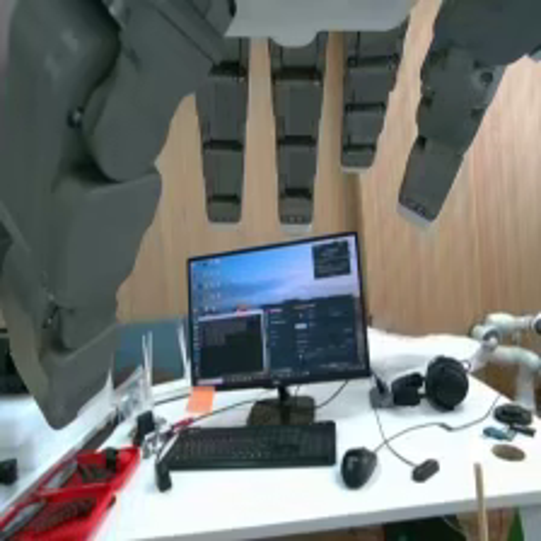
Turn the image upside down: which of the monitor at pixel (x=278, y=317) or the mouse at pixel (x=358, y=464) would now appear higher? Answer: The mouse.
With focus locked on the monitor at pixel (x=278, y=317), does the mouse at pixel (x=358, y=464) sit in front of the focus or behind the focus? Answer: In front of the focus.
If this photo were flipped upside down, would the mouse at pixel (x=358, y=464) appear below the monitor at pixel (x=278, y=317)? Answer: No.
